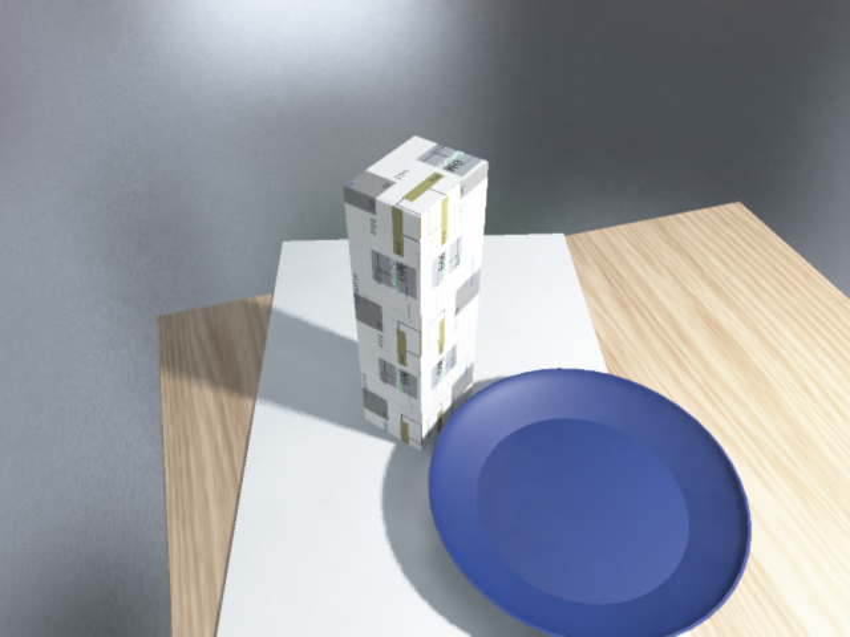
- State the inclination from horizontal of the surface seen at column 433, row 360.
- 90°
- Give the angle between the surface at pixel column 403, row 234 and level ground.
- 90°
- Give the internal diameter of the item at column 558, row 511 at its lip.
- 24.5 cm
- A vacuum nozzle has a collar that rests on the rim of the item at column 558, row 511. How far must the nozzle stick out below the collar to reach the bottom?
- 2.4 cm
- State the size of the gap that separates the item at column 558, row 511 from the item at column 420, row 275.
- 1.2 cm
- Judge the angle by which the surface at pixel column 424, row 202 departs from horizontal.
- 1°
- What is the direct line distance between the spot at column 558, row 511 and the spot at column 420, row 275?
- 23.3 cm
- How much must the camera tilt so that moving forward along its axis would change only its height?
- 46°
